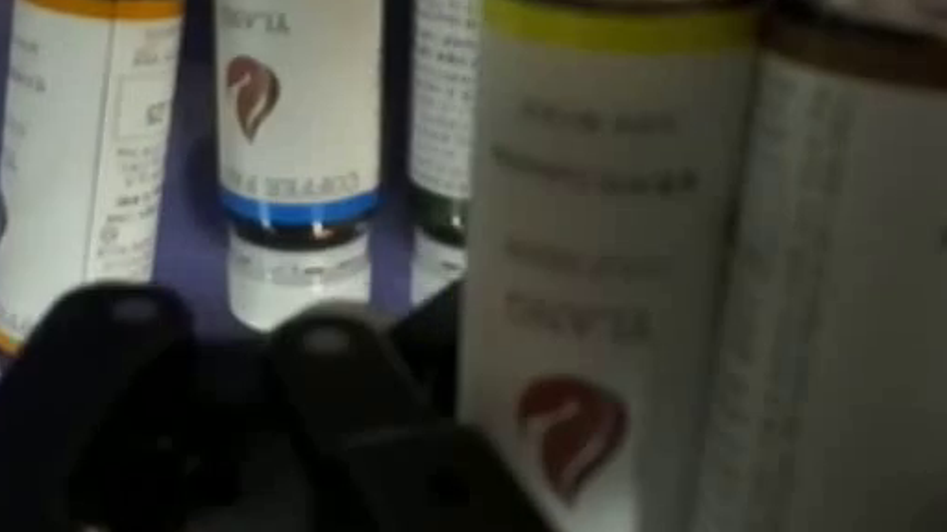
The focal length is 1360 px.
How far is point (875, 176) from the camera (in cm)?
10.2
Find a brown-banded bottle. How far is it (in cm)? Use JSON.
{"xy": [905, 252], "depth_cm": 10.2}
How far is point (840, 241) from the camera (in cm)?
10.4
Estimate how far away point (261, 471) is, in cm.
10.5
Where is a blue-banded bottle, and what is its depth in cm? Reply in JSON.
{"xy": [298, 12], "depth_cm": 18.2}
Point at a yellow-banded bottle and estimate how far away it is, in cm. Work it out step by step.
Position in the image: (600, 196)
Opposite edges: (470, 226), (725, 259)
Size in the image = √((725 - 470)² + (259 - 226)²) = 257 px
Physical size ≈ 2.1 cm
Distance from the camera = focal length × physical size / size in the image = 1360 × 2.1 / 257 = 11.1 cm
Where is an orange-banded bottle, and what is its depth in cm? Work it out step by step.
Position in the image: (89, 139)
Opposite edges: (2, 147), (166, 166)
Size in the image = √((166 - 2)² + (166 - 147)²) = 165 px
Physical size ≈ 2.3 cm
Distance from the camera = focal length × physical size / size in the image = 1360 × 2.3 / 165 = 19.0 cm
